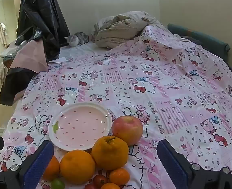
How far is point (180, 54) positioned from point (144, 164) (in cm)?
64.2

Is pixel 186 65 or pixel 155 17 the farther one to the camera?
pixel 155 17

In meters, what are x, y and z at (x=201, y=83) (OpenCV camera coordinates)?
(0.442, -0.064, 0.530)

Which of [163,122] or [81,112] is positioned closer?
[163,122]

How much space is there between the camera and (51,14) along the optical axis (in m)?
0.761

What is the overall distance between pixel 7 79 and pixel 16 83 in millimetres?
60

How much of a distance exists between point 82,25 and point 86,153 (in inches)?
63.60

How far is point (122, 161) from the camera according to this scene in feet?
0.780

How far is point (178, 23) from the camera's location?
1.218 metres

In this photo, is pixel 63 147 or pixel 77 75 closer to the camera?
pixel 63 147

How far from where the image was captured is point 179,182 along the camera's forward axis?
0.197 feet

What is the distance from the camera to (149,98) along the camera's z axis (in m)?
0.451

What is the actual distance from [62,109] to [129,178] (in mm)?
316

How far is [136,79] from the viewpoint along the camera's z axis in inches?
22.58

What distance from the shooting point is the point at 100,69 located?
2.255 feet

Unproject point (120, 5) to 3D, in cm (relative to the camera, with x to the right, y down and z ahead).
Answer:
(9.1, -122.0, 138.6)

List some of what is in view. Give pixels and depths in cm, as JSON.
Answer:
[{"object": "empty pink plate", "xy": [80, 126], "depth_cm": 37.9}, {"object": "bed", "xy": [181, 96], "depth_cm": 45.5}]

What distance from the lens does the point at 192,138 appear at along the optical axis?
0.296 meters
